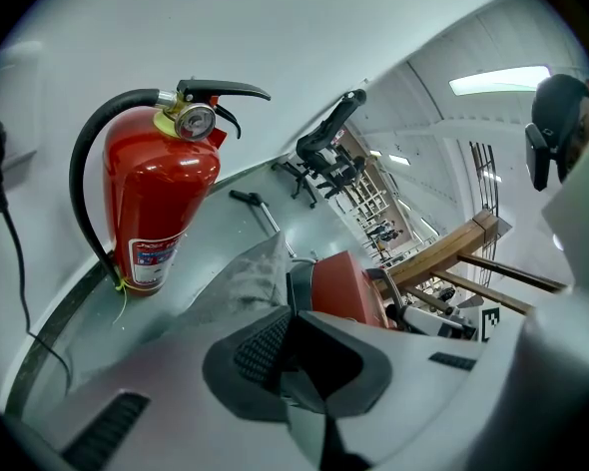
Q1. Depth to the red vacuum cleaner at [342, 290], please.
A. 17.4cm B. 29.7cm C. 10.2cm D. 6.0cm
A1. A.

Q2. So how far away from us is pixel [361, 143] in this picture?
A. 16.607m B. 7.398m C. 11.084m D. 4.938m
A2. D.

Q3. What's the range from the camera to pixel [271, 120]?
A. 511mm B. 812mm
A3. A.

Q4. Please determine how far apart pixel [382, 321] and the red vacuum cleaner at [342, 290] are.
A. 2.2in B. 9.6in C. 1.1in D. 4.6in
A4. D.

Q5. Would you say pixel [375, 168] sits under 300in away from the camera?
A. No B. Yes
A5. B.

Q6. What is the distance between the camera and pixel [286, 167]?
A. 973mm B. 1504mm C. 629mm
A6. B.

